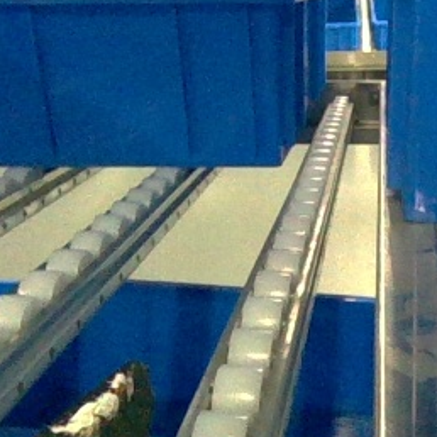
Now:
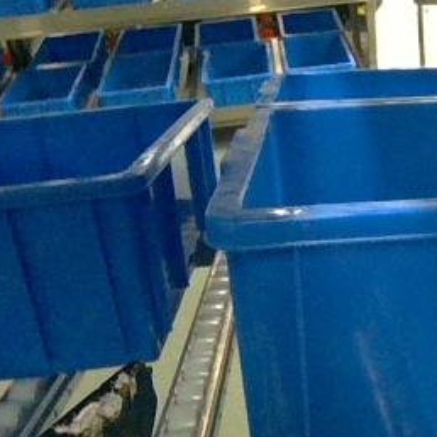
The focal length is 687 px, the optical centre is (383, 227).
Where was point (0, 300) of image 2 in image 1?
[158, 90]
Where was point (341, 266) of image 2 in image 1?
out of view
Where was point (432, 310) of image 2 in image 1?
out of view
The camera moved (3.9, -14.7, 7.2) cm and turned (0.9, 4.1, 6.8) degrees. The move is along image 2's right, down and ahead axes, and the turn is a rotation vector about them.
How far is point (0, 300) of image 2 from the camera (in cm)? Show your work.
Same point in image 1: (158, 90)
Lens distortion: small
Without the rotation = (158, 90) rotated by (-0.9, -4.1, -6.8) degrees = (88, 129)
Parallax in y = 129 - 300 = -171 px
Pixels from centre = 129 - 227 = -98 px
Depth = (focal length * move down - pixels from centre * move ahead) / parallax = (687 * (-14.7) - (-98) * 7.2) / (-171) = (-10098.9 - (-705.6)) / (-171) = -9393.3 / (-171) = 54.9 cm
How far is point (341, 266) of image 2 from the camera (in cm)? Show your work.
Same point in image 1: out of view, so can't triangulate
Depth by eye: about 31.4 cm
